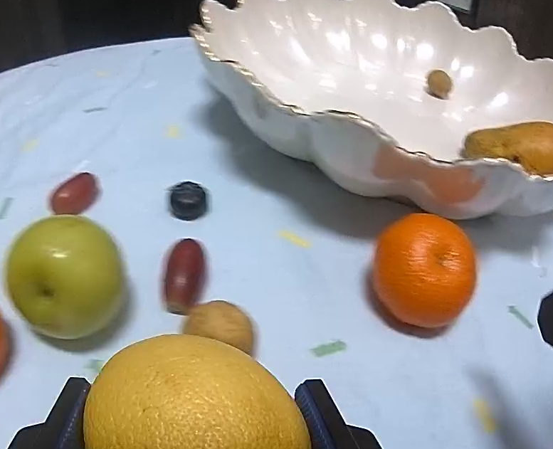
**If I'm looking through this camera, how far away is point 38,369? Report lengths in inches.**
That's 5.7 in.

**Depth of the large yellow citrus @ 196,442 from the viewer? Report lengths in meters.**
The depth is 0.075 m.

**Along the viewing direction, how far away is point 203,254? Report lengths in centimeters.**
Looks like 18.4 cm.

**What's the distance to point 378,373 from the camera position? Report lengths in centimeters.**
Approximately 16.2 cm.

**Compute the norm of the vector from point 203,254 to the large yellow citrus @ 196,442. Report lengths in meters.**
Looks like 0.114 m.

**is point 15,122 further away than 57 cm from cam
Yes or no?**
no

